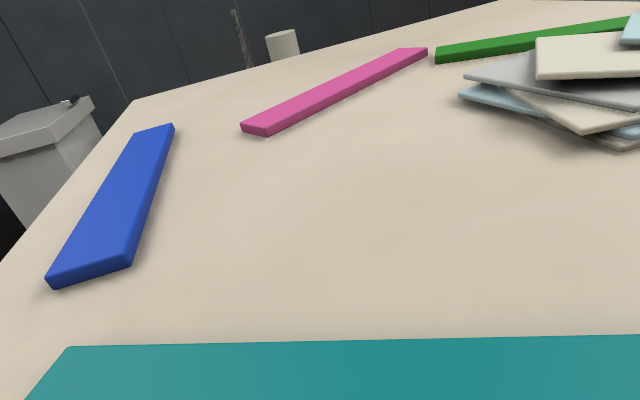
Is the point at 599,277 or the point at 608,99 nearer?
the point at 599,277

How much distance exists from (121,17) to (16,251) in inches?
66.27

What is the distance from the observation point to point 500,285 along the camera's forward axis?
153 millimetres

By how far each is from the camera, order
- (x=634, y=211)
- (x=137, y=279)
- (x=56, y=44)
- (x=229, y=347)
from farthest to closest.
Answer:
1. (x=56, y=44)
2. (x=137, y=279)
3. (x=634, y=211)
4. (x=229, y=347)

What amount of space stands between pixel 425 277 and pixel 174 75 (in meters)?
1.848

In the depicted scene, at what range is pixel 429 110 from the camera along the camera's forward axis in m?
0.328

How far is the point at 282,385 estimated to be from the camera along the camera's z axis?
0.405ft

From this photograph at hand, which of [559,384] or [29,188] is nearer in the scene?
[559,384]

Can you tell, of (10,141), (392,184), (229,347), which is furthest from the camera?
(10,141)

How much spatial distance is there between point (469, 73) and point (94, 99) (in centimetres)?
184.3

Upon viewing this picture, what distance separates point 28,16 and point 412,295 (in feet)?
6.533

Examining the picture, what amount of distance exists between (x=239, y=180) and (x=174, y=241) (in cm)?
7.4

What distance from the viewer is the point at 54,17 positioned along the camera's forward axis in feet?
5.141

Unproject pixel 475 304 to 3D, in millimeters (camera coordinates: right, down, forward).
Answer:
(59, 40, 148)

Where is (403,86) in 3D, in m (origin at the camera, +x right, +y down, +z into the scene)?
(0.086, -0.117, 0.401)

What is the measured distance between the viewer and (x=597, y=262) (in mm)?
152

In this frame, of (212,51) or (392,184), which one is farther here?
(212,51)

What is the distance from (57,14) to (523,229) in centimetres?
195.8

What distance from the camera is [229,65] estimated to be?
1797 mm

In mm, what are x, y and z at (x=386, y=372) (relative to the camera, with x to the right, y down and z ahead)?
(21, 53, 120)

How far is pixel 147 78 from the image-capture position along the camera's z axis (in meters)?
1.745

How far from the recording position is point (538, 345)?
116 millimetres

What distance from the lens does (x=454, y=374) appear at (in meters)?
0.114
